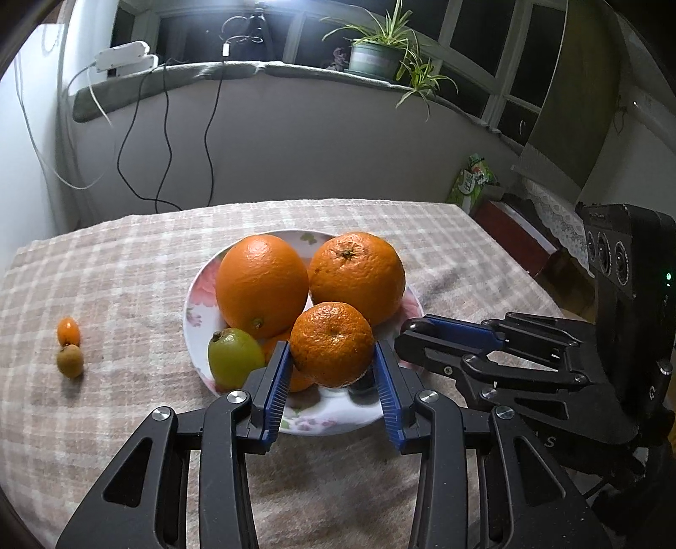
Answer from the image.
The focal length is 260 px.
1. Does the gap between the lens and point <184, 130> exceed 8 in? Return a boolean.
true
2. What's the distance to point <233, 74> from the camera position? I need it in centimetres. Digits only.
36.9
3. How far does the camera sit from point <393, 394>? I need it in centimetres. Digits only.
8.1
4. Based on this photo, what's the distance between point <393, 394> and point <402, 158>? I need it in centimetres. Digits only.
75.6
